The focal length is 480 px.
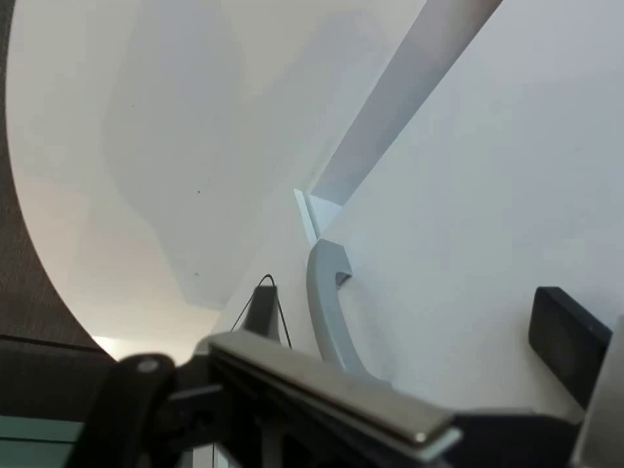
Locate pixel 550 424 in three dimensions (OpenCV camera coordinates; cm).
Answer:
(4.6, 3.7, 9.1)

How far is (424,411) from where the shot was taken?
0.08m

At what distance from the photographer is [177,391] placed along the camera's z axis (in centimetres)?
11.0

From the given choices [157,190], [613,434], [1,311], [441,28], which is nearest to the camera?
[613,434]

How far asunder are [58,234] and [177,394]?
16.82 inches

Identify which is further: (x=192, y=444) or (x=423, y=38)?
(x=423, y=38)

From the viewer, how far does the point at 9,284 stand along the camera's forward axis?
1.38 metres

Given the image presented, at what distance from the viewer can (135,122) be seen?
0.41 meters

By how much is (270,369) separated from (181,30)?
1.128 feet

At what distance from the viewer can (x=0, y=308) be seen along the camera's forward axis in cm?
142.7

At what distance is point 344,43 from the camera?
15.72 inches

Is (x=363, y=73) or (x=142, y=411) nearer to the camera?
(x=142, y=411)

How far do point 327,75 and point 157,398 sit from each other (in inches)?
14.13

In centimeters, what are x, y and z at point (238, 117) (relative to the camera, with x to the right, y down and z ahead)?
(-6.6, -10.4, 42.6)

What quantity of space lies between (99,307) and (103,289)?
0.03 m

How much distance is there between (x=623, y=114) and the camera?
0.549 ft

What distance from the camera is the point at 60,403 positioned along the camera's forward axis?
5.648 ft

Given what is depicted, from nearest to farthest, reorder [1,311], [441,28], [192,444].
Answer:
[192,444] → [441,28] → [1,311]

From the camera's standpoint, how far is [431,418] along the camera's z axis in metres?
0.08

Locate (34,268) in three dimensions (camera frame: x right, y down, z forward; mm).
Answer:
(-790, 99, 1362)

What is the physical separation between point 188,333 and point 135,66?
33.9 cm

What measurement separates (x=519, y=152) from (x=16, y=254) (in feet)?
4.74

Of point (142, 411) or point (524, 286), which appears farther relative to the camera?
point (524, 286)
